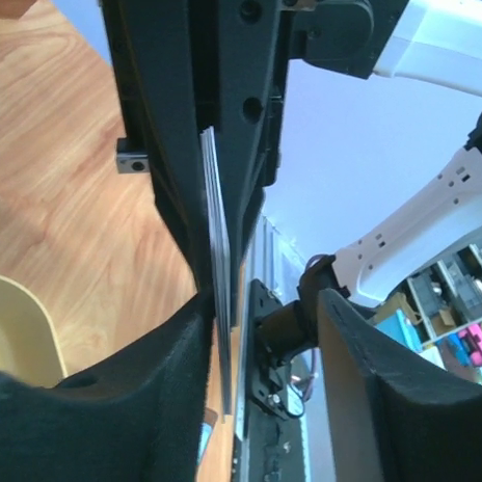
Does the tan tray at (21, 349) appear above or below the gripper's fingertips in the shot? below
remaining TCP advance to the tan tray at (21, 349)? around 4.0cm
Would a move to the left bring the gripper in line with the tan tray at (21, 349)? yes
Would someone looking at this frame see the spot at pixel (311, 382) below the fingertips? yes
